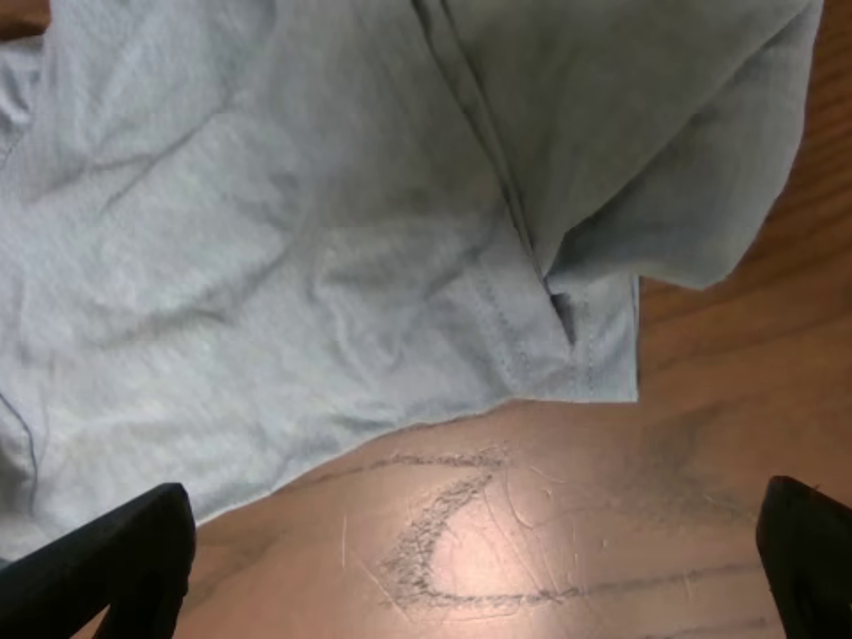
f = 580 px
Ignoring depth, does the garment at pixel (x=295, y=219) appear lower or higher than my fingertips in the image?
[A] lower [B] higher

[B] higher

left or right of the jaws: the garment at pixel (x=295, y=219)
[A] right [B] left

[B] left

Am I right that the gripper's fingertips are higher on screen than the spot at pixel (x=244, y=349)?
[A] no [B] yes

[A] no

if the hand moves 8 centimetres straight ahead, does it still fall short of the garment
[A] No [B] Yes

[B] Yes

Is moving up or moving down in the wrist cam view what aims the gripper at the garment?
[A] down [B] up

[B] up

